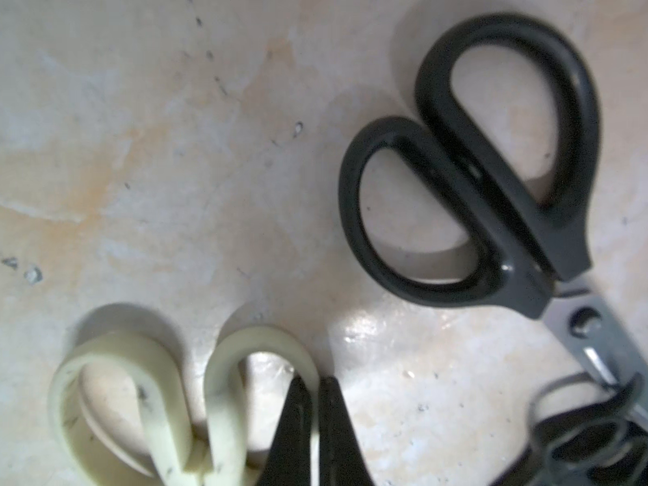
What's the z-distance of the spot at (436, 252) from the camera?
I'd estimate 8.1 centimetres.
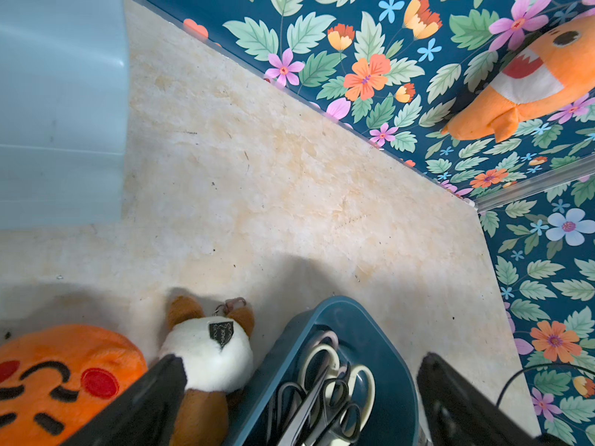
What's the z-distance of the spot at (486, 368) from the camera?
I'd estimate 48.6 centimetres.
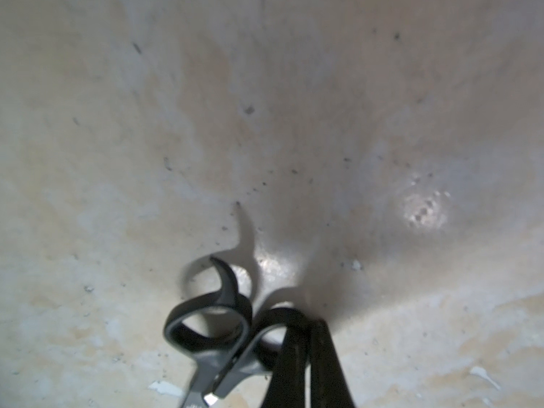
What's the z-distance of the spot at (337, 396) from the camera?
I'd estimate 6.0 centimetres.
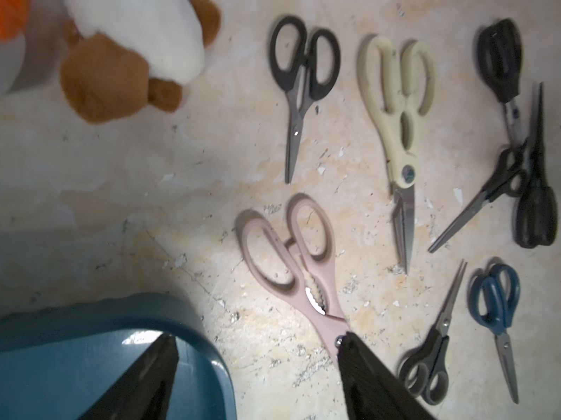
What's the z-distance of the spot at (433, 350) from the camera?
I'd estimate 23.8 centimetres.
